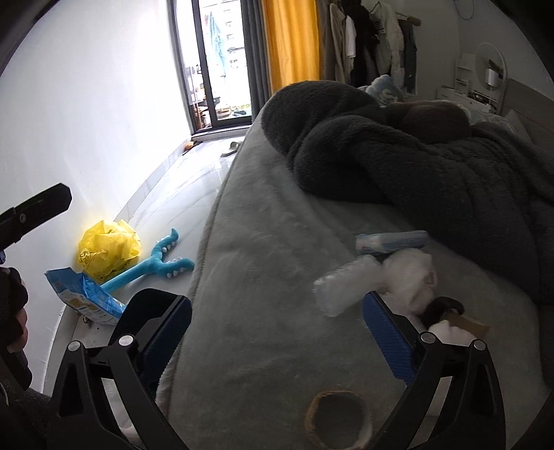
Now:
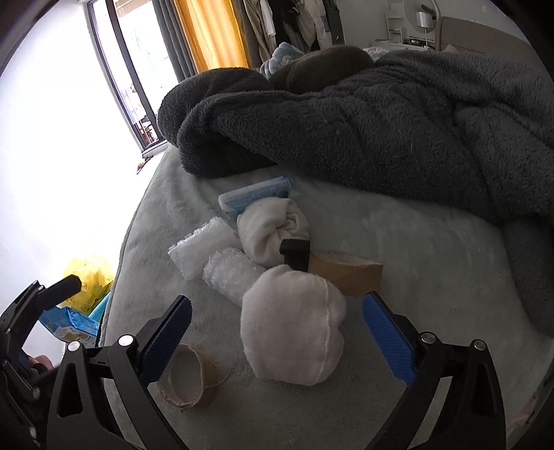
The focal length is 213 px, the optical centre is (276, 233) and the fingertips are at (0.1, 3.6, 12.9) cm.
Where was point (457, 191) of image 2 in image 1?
[523, 273]
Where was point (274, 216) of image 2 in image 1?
[427, 271]
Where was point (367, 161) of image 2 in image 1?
[475, 232]
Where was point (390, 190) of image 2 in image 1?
[481, 260]
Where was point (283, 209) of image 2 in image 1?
[429, 266]
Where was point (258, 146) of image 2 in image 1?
[395, 189]
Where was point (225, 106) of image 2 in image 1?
[373, 134]
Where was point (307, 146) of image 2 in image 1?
[437, 205]
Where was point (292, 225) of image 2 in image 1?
[430, 280]
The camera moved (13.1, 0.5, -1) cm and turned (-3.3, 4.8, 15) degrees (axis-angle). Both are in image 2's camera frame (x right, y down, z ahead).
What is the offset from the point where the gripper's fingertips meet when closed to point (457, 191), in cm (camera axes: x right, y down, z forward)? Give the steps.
In image 1: (523, 273)
Lens distortion: too large to triangulate
Depth ~ 17.5 cm
Right of the camera ~ 20.8 cm
Down from the camera ~ -4.9 cm
From the fingertips = (right, down, depth) - fingertips = (20.8, -4.9, 17.5) - (0.1, 3.6, 12.9) = (20.7, -8.5, 4.6) cm
Between the fingers? no
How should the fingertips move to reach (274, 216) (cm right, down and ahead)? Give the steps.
In image 1: (427, 271)
Lens distortion: too large to triangulate
Depth ~ 18.2 cm
Right of the camera = (x - centre x) * depth / focal length = (274 - 276) * 18.2 / 213 = -0.2 cm
Down from the camera = (y - centre y) * depth / focal length = (216 - 233) * 18.2 / 213 = -1.5 cm
From the fingertips = (right, down, depth) - fingertips = (-0.2, -1.5, 18.2) - (0.1, 3.6, 12.9) = (-0.3, -5.1, 5.3) cm
Between the fingers? no
